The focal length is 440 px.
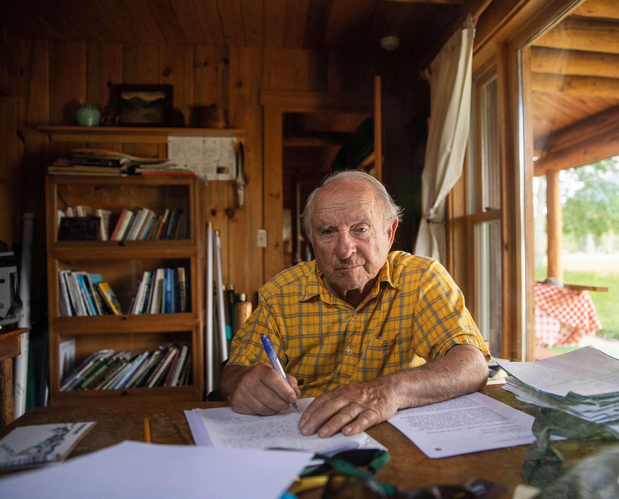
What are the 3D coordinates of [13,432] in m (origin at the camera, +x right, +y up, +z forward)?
(-0.46, -0.28, 0.68)

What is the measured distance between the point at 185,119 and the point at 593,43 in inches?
91.3

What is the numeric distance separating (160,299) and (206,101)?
137 centimetres

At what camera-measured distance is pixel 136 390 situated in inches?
98.1

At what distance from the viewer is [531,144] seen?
6.42 feet

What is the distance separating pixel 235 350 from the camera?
1.25 m

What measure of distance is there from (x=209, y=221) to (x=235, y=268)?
14.1 inches

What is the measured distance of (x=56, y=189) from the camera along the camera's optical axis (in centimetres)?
246

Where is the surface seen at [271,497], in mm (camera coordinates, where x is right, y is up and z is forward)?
(-40, -256, 455)

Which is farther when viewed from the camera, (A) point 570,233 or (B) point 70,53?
(B) point 70,53

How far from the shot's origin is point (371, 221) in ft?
4.19

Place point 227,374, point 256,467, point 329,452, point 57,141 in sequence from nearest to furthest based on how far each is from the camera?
point 256,467, point 329,452, point 227,374, point 57,141

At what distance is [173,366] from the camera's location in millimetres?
2580

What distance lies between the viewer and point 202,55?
2984 millimetres

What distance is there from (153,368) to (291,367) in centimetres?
157

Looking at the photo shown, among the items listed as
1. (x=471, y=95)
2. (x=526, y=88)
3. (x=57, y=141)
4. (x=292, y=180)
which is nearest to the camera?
(x=526, y=88)

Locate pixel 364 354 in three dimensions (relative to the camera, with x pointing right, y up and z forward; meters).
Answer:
(0.16, -0.30, 1.26)

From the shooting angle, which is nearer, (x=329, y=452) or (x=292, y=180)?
(x=329, y=452)

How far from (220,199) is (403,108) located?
141cm

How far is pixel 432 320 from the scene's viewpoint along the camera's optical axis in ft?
3.85

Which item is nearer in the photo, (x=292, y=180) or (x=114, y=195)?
(x=114, y=195)

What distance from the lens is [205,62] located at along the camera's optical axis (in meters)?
2.99

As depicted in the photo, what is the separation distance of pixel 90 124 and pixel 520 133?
2.47m
